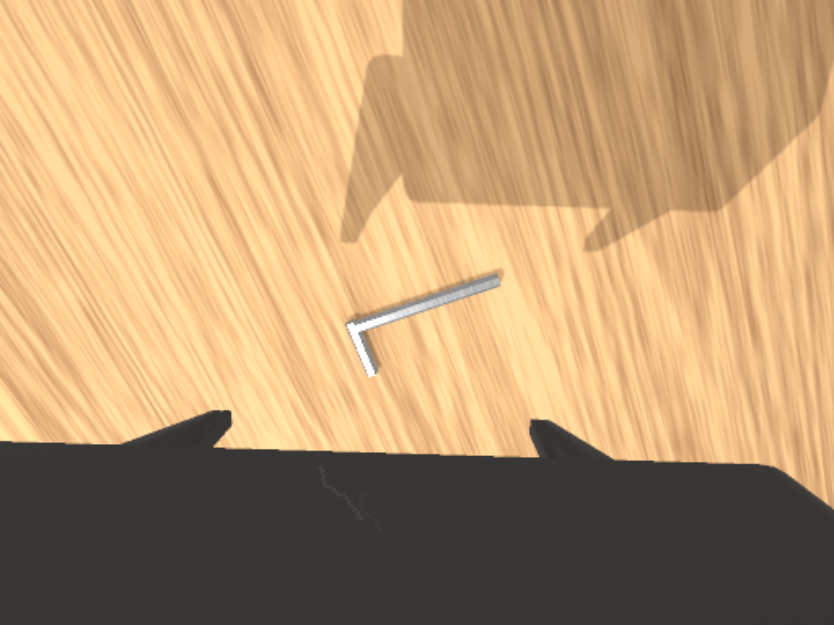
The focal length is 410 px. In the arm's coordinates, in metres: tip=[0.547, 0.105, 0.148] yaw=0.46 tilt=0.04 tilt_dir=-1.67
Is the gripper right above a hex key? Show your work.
Hex key: pixel (411, 310)
Going straight down, the gripper lands at: (399, 339)
Offset right in the picture ≈ 0.005 m
Offset up in the picture ≈ 0.012 m
Picture right, in the arm's axes = (cos(yaw), sin(yaw)) = (cos(0.46), sin(0.46)) = (0.896, 0.444)
Picture up, in the arm's axes = (-sin(yaw), cos(yaw)) = (-0.444, 0.896)
Move = offset right × picture right + offset up × picture up = 0.005 × (0.896, 0.444) + 0.012 × (-0.444, 0.896) = (-0.001, 0.013) m
New position = tip + move = (0.547, 0.105) + (-0.001, 0.013) = (0.546, 0.118) m
Length of the move = √((-0.001)² + 0.013²) = 0.013 m
Lined up (within 0.02 m)? 0.013 < 0.02, so yes
